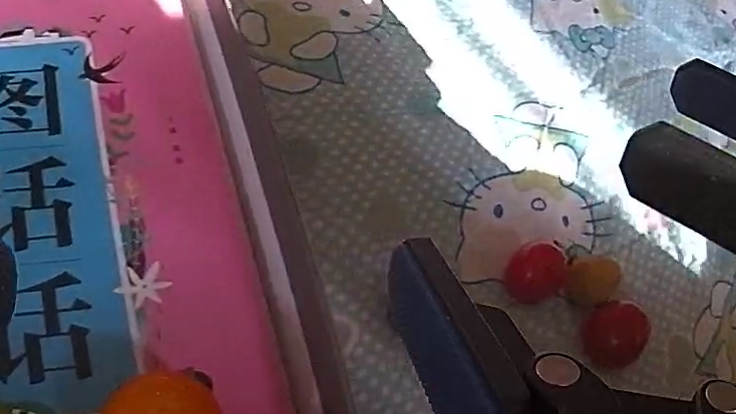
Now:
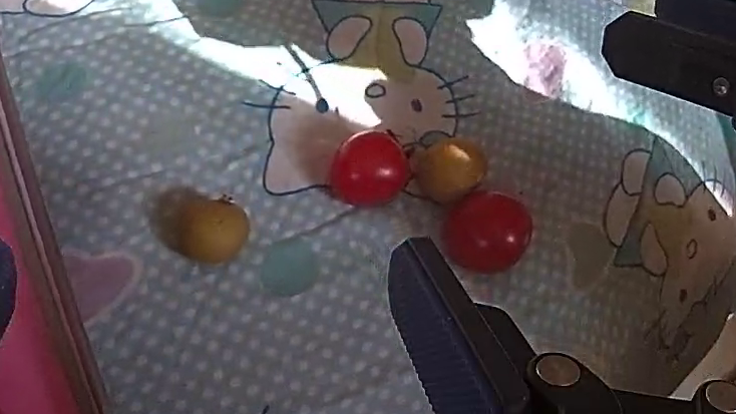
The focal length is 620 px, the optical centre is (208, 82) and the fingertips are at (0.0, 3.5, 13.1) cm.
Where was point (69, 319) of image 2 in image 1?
[320, 376]
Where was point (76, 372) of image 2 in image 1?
out of view
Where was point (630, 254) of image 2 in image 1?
[708, 365]
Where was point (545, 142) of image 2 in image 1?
[659, 265]
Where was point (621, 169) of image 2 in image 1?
[710, 295]
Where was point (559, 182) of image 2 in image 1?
[666, 300]
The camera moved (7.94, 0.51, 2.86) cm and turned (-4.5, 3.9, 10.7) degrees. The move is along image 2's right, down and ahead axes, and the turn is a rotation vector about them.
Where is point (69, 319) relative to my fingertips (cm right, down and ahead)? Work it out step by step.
Match in image 1: (320, 376)
Lens distortion: too large to triangulate
Depth: about 16.0 cm
Right of the camera: about -3.8 cm
Down from the camera: about 6.6 cm
From the fingertips = (right, down, depth) - fingertips = (-3.8, 6.6, 16.0) - (0.0, 3.5, 13.1) = (-3.8, 3.1, 2.9) cm
Is that point where the fingertips would close? no
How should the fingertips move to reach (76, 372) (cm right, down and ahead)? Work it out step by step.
Match in image 1: out of view, so can't triangulate
Depth: about 16.3 cm
Right of the camera: about -3.8 cm
Down from the camera: about 8.4 cm
From the fingertips = (right, down, depth) - fingertips = (-3.8, 8.4, 16.3) - (0.0, 3.5, 13.1) = (-3.8, 4.9, 3.2) cm
Is that point where the fingertips would close? no
